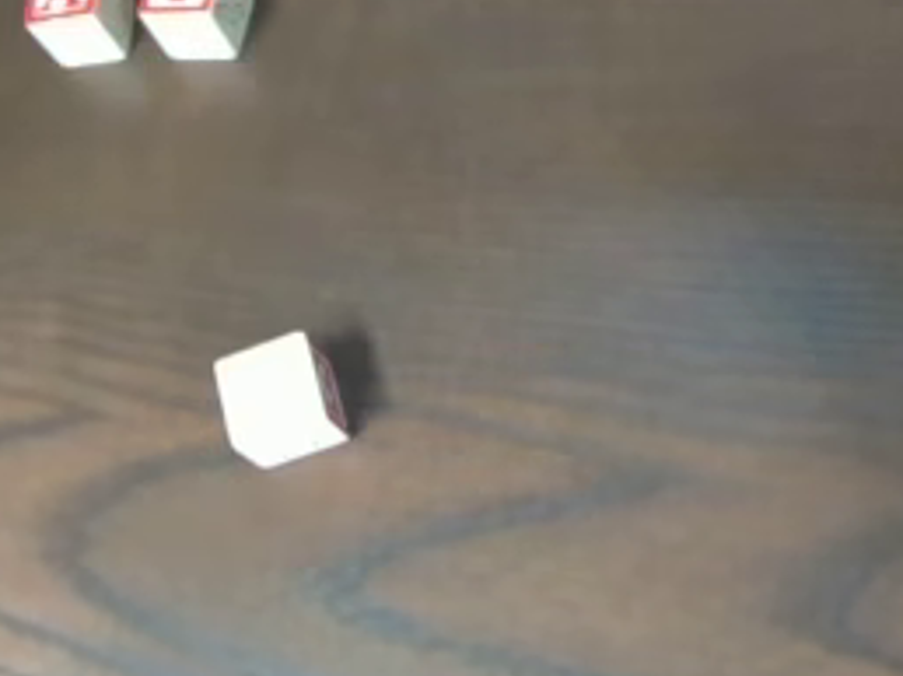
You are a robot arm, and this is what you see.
- How wide does the hand have to open to take the block at pixel (278, 383), in m? Return JSON.
- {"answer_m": 0.035}
- How far is the block at pixel (278, 383) from where the picture was taken, in m? Return JSON.
- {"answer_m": 0.348}
